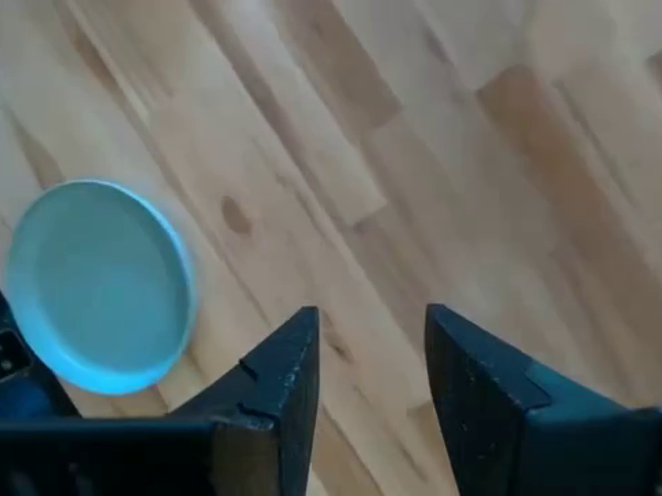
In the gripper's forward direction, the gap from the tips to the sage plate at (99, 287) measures 266 mm.
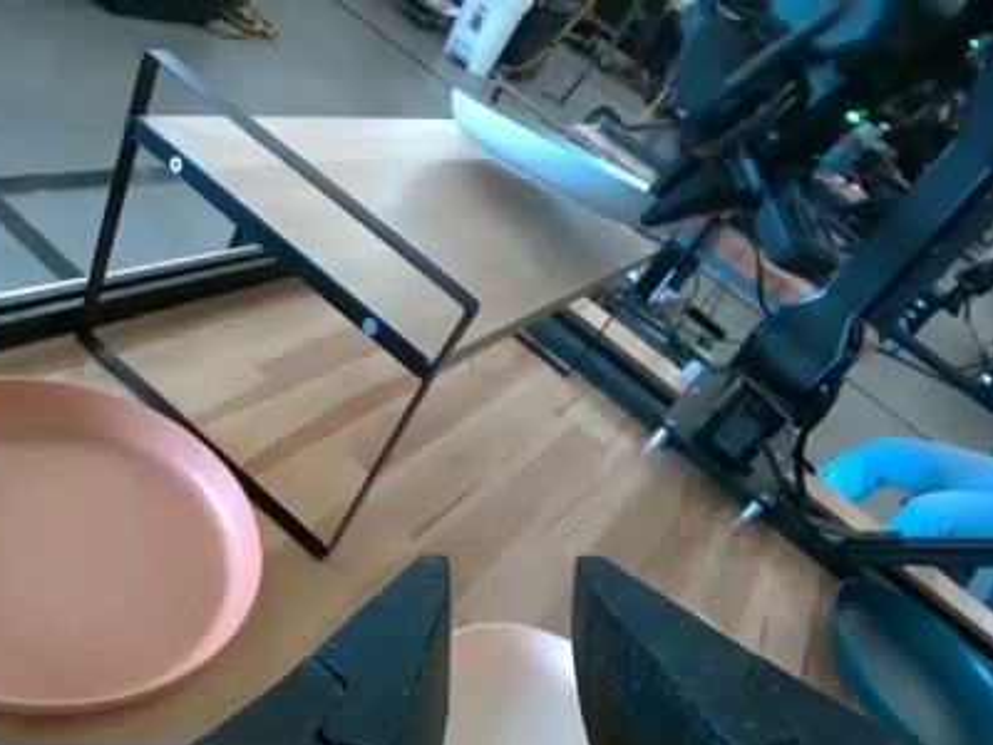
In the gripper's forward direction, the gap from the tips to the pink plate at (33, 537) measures 236 mm.
